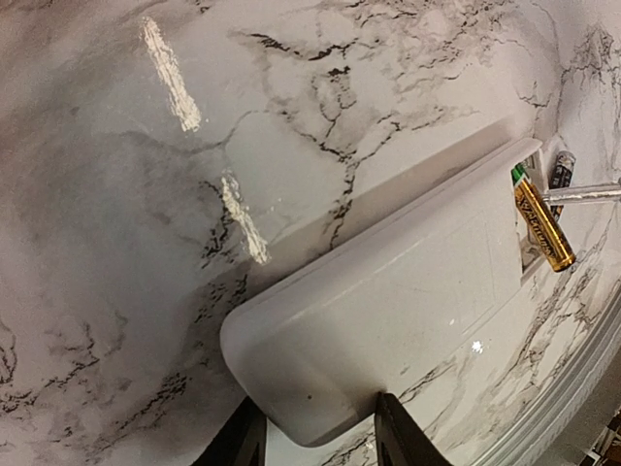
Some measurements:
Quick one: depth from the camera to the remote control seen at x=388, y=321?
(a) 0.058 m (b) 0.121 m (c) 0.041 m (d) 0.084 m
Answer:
(d)
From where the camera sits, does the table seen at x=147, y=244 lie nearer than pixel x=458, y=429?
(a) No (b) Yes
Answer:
(b)
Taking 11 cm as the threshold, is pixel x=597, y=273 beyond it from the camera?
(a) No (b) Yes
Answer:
(b)
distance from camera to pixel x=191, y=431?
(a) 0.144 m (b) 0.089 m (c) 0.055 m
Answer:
(b)
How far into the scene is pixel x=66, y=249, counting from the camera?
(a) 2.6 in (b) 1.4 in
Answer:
(a)
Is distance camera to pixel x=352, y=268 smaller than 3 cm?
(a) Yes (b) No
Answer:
(b)
